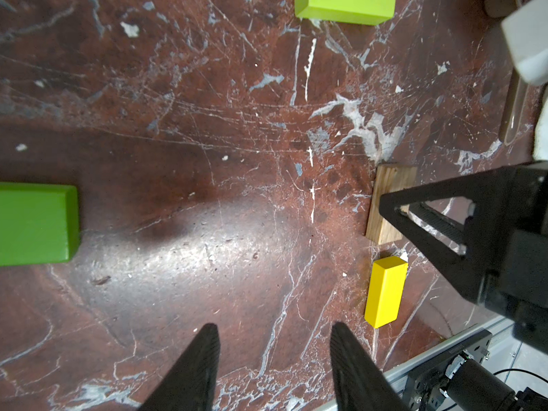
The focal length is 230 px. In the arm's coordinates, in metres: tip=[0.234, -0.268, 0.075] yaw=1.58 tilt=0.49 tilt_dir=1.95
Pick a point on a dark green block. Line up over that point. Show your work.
Dark green block: at (12, 223)
Going straight down, the gripper lands at: (230, 259)
Offset right in the image: about -0.088 m
Offset up in the image: about 0.045 m
Image right, in the arm's axes = (cos(yaw), sin(yaw)) = (cos(1.58), sin(1.58)) = (-0.009, 1.000)
Image up, in the arm's axes = (-sin(yaw), cos(yaw)) = (-1.000, -0.009)
Move = offset right * image right + offset up * image up = -0.088 * (-0.009, 1.000) + 0.045 * (-1.000, -0.009) = (-0.044, -0.088) m
Goal = tip + move = (0.234, -0.268) + (-0.044, -0.088) = (0.190, -0.356) m
Length of the move = sqrt((-0.044)^2 + (-0.088)^2) = 0.098 m
Lined up before moving (within 0.02 m)? 0.098 >= 0.02, so no
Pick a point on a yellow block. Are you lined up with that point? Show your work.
Yellow block: at (389, 269)
Going straight down, the gripper lands at: (230, 259)
Offset right in the image: about 0.136 m
Offset up in the image: about -0.034 m
Image right, in the arm's axes = (cos(yaw), sin(yaw)) = (cos(1.58), sin(1.58)) = (-0.009, 1.000)
Image up, in the arm's axes = (-sin(yaw), cos(yaw)) = (-1.000, -0.009)
Move = offset right * image right + offset up * image up = 0.136 * (-0.009, 1.000) + (-0.034) * (-1.000, -0.009) = (0.033, 0.136) m
Goal = tip + move = (0.234, -0.268) + (0.033, 0.136) = (0.267, -0.132) m
Length of the move = sqrt(0.033^2 + 0.136^2) = 0.140 m
Lined up (within 0.02 m)? 0.140 >= 0.02, so no
